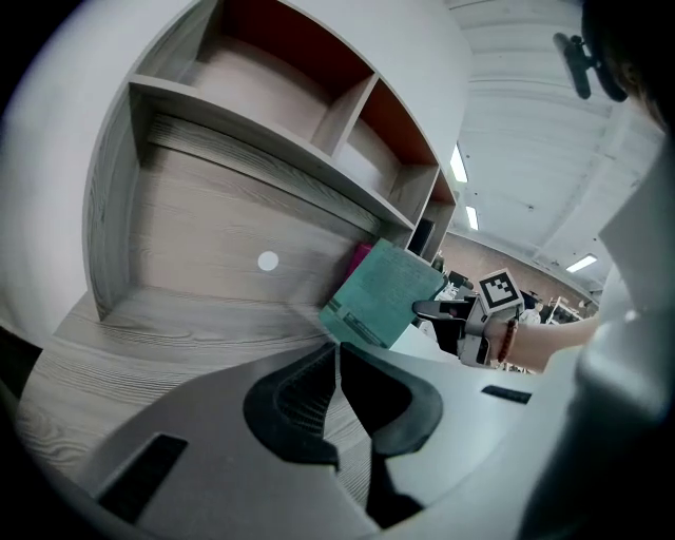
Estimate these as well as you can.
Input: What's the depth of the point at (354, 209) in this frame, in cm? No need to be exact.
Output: 42 cm
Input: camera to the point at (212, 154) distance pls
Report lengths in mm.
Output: 203 mm
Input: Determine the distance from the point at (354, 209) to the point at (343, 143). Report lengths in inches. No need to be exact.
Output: 8 in
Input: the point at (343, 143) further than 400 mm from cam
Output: no
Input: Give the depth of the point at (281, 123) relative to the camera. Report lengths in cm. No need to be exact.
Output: 25 cm
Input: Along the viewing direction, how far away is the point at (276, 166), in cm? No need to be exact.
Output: 27 cm
